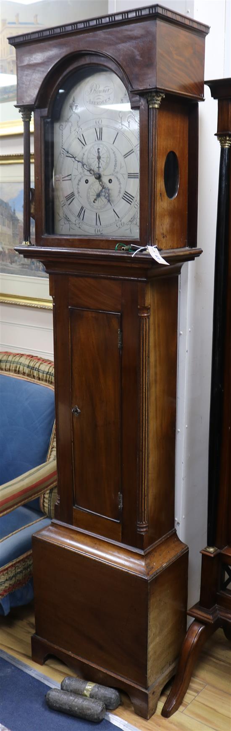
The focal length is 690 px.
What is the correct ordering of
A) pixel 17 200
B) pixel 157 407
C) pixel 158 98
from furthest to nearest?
pixel 17 200 → pixel 157 407 → pixel 158 98

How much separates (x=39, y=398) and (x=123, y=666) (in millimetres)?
1046

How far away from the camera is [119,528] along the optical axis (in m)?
2.10

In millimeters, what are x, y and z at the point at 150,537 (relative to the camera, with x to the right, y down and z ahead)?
(106, 521, 2090)

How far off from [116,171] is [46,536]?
1.18 meters

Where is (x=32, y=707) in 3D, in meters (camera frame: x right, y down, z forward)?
(-0.26, 1.06, 2.14)

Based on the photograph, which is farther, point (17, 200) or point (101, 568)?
point (17, 200)

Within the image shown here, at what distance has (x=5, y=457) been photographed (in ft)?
9.01

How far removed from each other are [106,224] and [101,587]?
1091mm

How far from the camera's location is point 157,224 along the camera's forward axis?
1.81 metres

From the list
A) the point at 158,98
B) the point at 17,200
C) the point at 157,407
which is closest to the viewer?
the point at 158,98

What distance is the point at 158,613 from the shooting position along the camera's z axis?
2082 millimetres

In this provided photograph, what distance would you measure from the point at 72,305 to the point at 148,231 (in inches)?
15.3

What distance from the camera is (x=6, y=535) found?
8.02ft

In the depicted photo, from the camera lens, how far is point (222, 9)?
199cm

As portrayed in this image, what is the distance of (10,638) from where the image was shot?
2477 millimetres

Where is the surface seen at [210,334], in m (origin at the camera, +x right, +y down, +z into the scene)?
(0.30, -0.10, 2.21)

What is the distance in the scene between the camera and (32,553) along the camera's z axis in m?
2.31

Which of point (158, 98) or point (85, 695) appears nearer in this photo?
point (158, 98)

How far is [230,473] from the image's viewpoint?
2.08 m

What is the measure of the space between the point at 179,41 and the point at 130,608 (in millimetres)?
1581

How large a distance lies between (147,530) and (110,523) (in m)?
0.13
